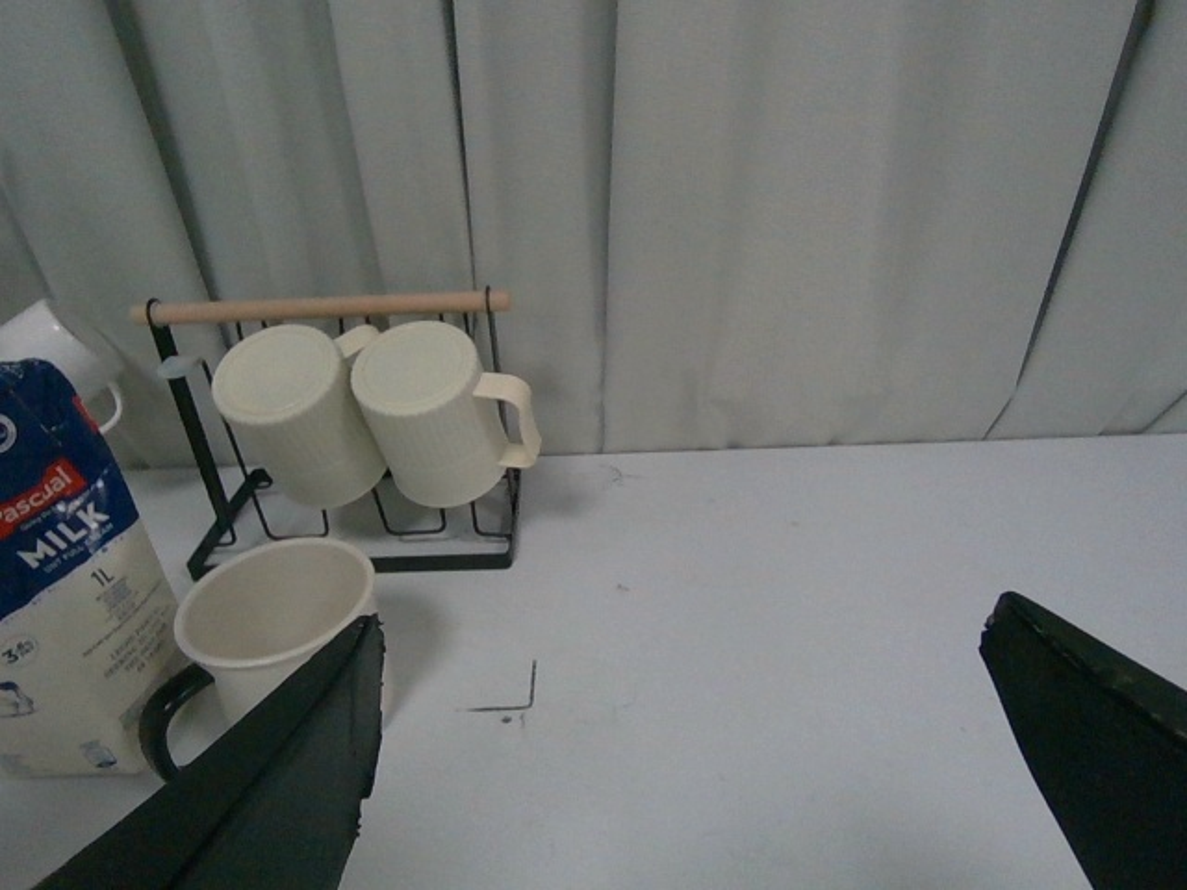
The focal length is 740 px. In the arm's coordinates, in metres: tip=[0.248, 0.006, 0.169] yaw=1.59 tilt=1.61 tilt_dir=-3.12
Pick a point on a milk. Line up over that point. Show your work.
Milk: at (65, 594)
Spot straight below the gripper: below the picture
Offset right in the picture ≈ -0.239 m
Offset up in the picture ≈ 0.170 m
Picture right, in the arm's axes = (cos(yaw), sin(yaw)) = (cos(1.59), sin(1.59)) = (-0.019, 1.000)
Picture up, in the arm's axes = (-sin(yaw), cos(yaw)) = (-1.000, -0.019)
Move = offset right × picture right + offset up × picture up = -0.239 × (-0.019, 1.000) + 0.170 × (-1.000, -0.019) = (-0.165, -0.242) m
Goal = tip + move = (0.248, 0.006) + (-0.165, -0.242) = (0.083, -0.236) m
Distance to move = √((-0.165)² + (-0.242)²) = 0.293 m
Lined up before the move (within 0.02 m)? 0.293 ≥ 0.02, so no
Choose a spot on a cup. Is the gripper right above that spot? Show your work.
Cup: at (269, 603)
Spot straight below the gripper: below the picture
Offset right in the picture ≈ -0.195 m
Offset up in the picture ≈ 0.244 m
Picture right, in the arm's axes = (cos(yaw), sin(yaw)) = (cos(1.59), sin(1.59)) = (-0.019, 1.000)
Picture up, in the arm's axes = (-sin(yaw), cos(yaw)) = (-1.000, -0.019)
Move = offset right × picture right + offset up × picture up = -0.195 × (-0.019, 1.000) + 0.244 × (-1.000, -0.019) = (-0.240, -0.200) m
Goal = tip + move = (0.248, 0.006) + (-0.240, -0.200) = (0.008, -0.194) m
Distance to move = √((-0.240)² + (-0.200)²) = 0.312 m
Lined up (within 0.02 m)? 0.312 ≥ 0.02, so no
